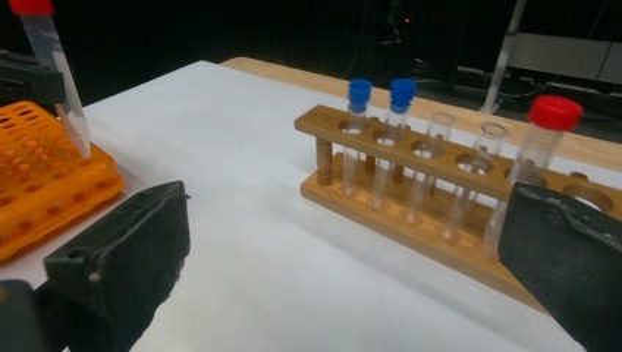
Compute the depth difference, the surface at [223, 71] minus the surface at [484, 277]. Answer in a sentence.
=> It's 0.364 m farther away.
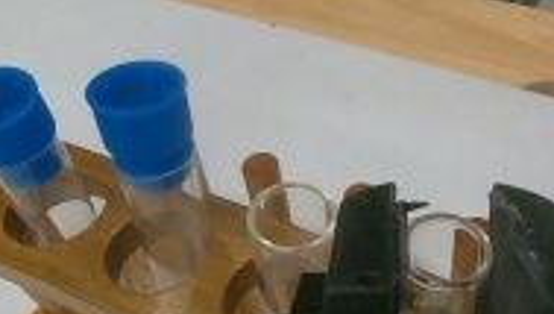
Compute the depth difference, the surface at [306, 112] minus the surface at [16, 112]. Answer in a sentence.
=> It's 0.172 m farther away.
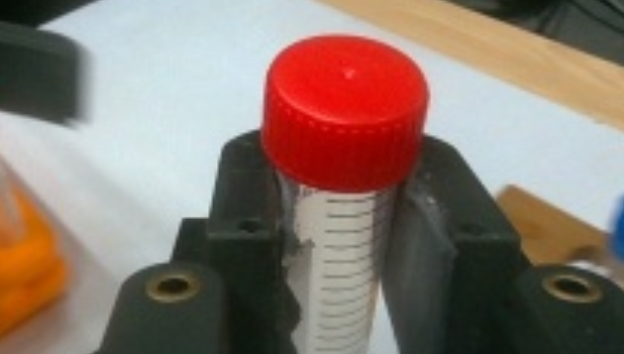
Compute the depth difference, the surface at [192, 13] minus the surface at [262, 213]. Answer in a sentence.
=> It's 0.467 m farther away.
